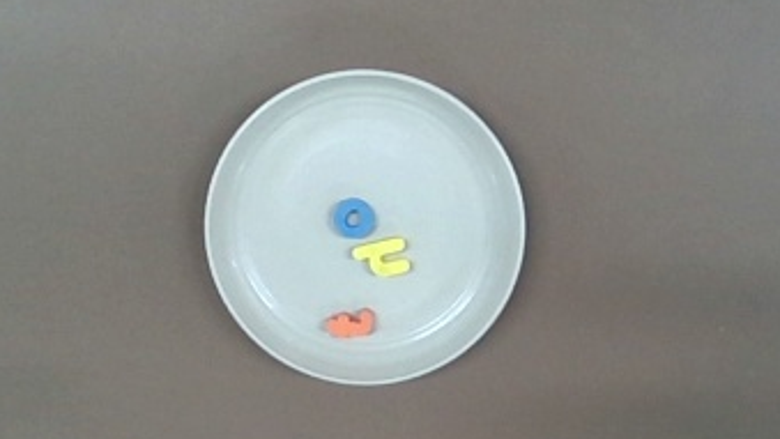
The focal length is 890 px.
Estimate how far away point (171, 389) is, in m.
0.607
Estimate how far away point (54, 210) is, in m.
0.578
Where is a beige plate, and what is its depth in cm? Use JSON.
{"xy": [270, 139], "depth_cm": 55.5}
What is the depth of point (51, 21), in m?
0.550
